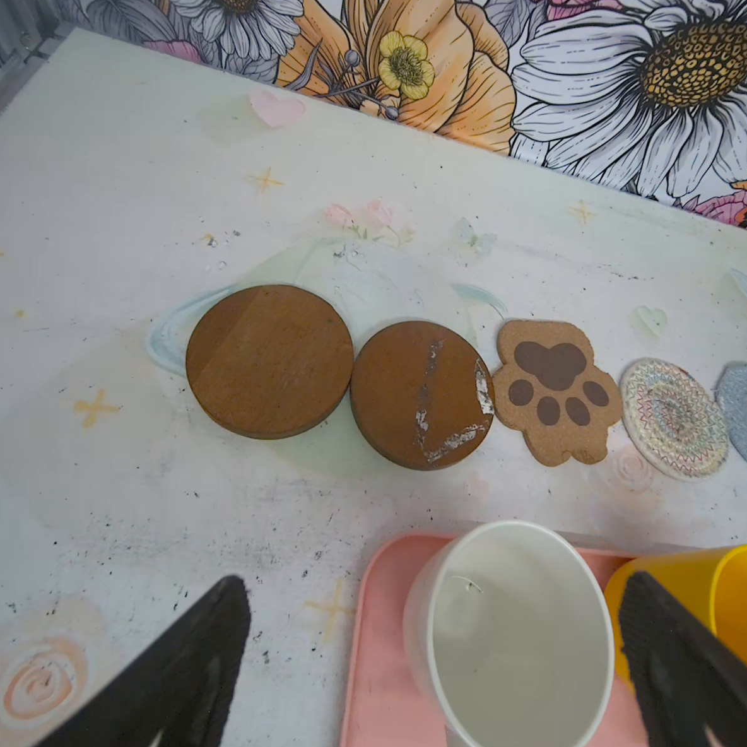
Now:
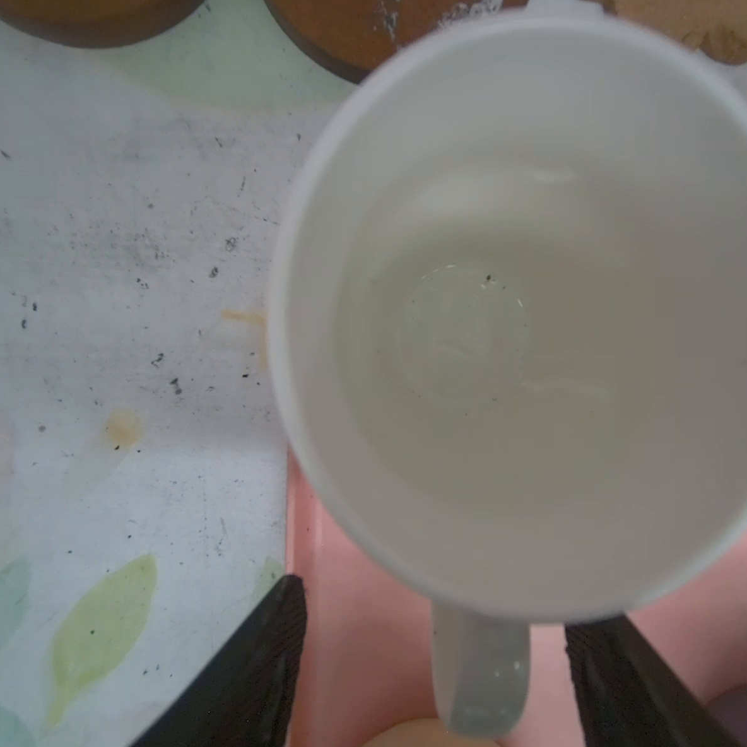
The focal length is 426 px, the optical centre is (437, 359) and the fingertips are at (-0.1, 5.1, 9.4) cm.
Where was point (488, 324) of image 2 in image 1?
[471, 615]
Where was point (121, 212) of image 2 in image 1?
[256, 532]
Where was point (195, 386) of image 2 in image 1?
[279, 657]
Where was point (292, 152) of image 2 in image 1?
[361, 501]
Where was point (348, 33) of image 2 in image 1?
[400, 445]
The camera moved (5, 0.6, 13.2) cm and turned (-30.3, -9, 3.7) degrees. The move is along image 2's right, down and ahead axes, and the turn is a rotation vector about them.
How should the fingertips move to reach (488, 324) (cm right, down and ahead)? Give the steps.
In image 1: (471, 615)
Lens distortion: small
Corrected for the turn = (471, 615) rotated by (30.3, 9, -3.7) degrees = (539, 362)
Parallax in x = 539 - 488 = 51 px
Pixels from centre = 539 - 437 = 102 px
Depth = (focal length × move right - pixels from centre × move ahead) / parallax = (426 × 5 - 102 × 13.2) / 51 = (2130 - 1346.4) / 51 = 783.6 / 51 = 15.4 cm
Right of the camera = (x - centre x) × depth / focal length = (488 - 437) × 15.4 / 426 = 1.8 cm
Down from the camera = (y - centre y) × depth / focal length = (324 - 359) × 15.4 / 426 = -1.3 cm
Offset = (right, down, depth) - fingertips = (1.8, -1.3, 15.4) - (-0.1, 5.1, 9.4) = (1.9, -6.4, 6.0) cm
If I closed now, would that point be between the fingertips? no
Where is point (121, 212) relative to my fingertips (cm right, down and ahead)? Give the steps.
In image 1: (256, 532)
Lens distortion: small
Corrected for the turn = (256, 532) rotated by (30.3, 9, -3.7) degrees = (344, 303)
Parallax in x = 344 - 121 = 223 px
Pixels from centre = 344 - 437 = -93 px
Depth = (focal length × move right - pixels from centre × move ahead) / parallax = (426 × 5 - (-93) × 13.2) / 223 = (2130 - (-1227.6)) / 223 = 3357.6 / 223 = 15.1 cm
Right of the camera ≈ -11.2 cm
Down from the camera ≈ -4.8 cm
Offset = (right, down, depth) - fingertips = (-11.2, -4.8, 15.1) - (-0.1, 5.1, 9.4) = (-11.1, -9.9, 5.7) cm
If I closed now, would that point be between the fingertips? no
